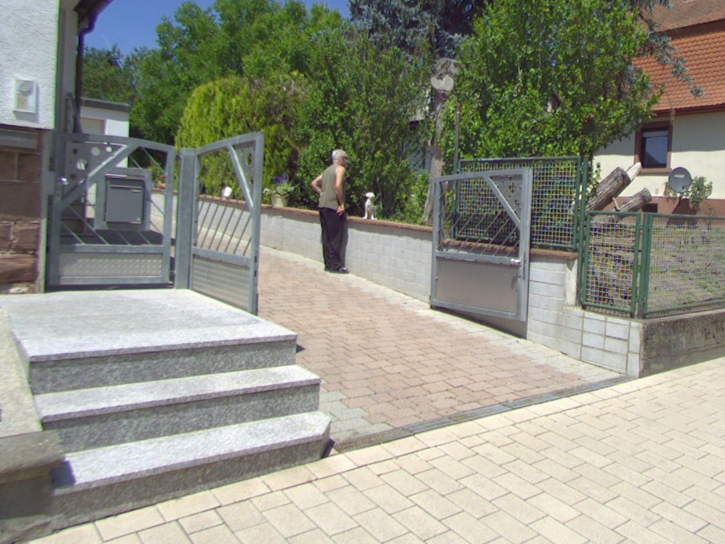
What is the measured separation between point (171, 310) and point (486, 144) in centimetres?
385

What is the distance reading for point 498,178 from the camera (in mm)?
6417

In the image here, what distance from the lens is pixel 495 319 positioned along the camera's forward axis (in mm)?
6642

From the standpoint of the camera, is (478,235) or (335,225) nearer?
(478,235)

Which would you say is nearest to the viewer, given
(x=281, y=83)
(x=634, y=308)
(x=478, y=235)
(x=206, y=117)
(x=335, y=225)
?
(x=634, y=308)

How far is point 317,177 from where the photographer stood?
29.4ft

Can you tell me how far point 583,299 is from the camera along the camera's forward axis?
5.83 metres

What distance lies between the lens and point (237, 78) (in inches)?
472

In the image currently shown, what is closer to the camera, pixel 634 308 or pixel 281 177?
pixel 634 308

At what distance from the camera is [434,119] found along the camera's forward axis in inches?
320

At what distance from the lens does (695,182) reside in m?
19.6

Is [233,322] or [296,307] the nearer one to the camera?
[233,322]

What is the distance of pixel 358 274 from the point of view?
8.65 meters

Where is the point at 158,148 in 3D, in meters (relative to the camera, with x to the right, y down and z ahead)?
(-1.66, -0.99, 5.43)

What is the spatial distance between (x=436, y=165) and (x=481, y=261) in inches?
81.7

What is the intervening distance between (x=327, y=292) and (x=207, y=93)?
270 inches

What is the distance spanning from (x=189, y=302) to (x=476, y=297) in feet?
10.1

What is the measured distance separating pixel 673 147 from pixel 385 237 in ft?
53.9

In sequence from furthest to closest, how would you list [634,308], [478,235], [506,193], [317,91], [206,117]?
[206,117]
[317,91]
[478,235]
[506,193]
[634,308]

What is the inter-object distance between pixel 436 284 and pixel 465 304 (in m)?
0.50

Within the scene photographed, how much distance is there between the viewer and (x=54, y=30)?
481 centimetres

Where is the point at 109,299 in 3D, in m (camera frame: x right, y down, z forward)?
(-1.81, 0.18, 4.91)

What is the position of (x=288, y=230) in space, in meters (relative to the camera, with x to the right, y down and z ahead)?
(-1.15, -0.64, 10.28)
